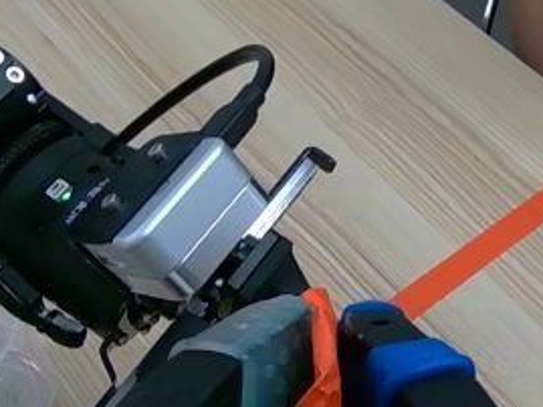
(1) Please tell me the depth of the spot at pixel (61, 301) as seen from the camera. Write numbers in words.
Solution: two hundred ninety-five millimetres
(2) Based on this photo, what's the distance between the spot at pixel (93, 11) and the spot at pixel (61, 301)? Write numbers in words.
Solution: four hundred fourteen millimetres
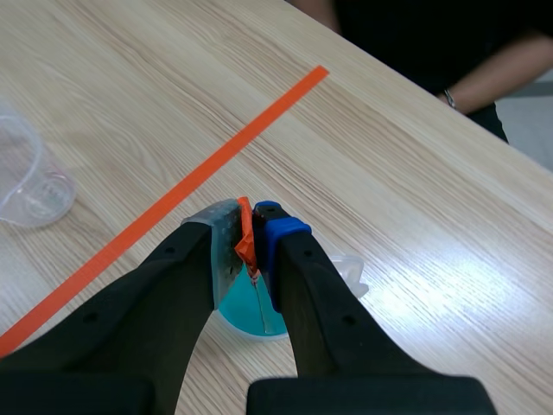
(3) Please tell me the depth of the spot at pixel (487, 198) as seen from the camera. Write numbers in words.
Solution: three hundred eighty-six millimetres
(4) Based on this photo, what's the distance between the spot at pixel (511, 59) and the spot at pixel (487, 198)? Write numbers in words.
Solution: two hundred ninety-seven millimetres
